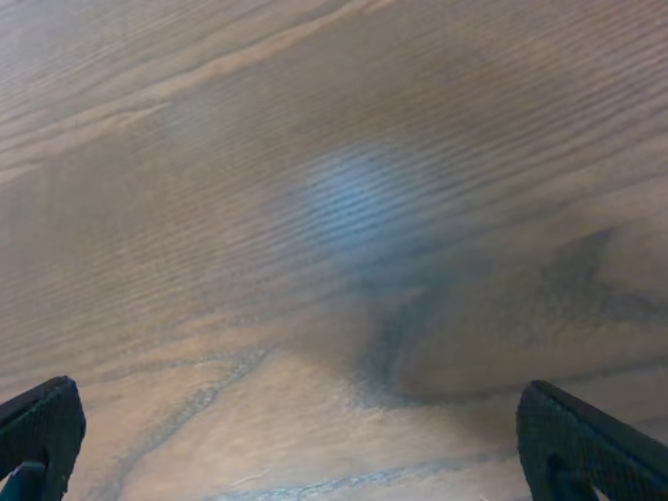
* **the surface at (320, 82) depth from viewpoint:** 26.9 cm
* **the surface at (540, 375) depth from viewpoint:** 18.7 cm
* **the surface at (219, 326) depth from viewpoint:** 22.6 cm
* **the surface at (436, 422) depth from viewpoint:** 18.9 cm
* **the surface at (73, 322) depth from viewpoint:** 24.7 cm
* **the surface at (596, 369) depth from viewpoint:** 18.4 cm
